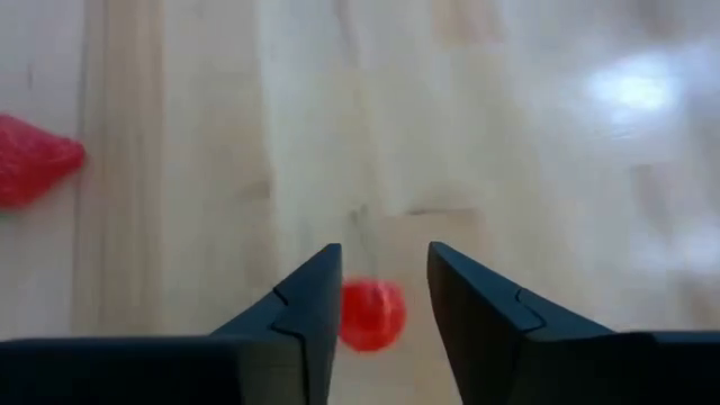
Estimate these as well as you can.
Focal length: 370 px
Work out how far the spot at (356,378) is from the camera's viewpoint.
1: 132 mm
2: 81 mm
1
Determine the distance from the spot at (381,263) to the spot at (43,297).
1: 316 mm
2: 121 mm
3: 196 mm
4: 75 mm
2
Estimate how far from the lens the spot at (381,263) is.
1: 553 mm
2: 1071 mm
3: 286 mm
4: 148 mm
4
